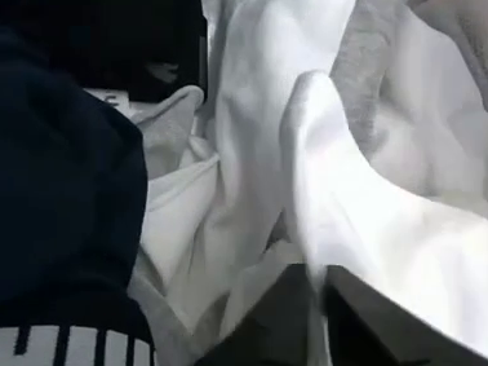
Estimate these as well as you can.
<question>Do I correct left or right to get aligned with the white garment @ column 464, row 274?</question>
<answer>For the white garment @ column 464, row 274, it's right.</answer>
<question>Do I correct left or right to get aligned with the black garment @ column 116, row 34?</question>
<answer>For the black garment @ column 116, row 34, it's left.</answer>
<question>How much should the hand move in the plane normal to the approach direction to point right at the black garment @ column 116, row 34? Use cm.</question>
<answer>The gripper should go 7.4 centimeters to the left and 6.5 centimeters up.</answer>
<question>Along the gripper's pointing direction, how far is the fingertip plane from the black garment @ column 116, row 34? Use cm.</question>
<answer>The black garment @ column 116, row 34 is 8.7 centimeters ahead.</answer>
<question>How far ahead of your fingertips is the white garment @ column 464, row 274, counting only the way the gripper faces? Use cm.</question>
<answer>Estimated 2.3 centimeters.</answer>
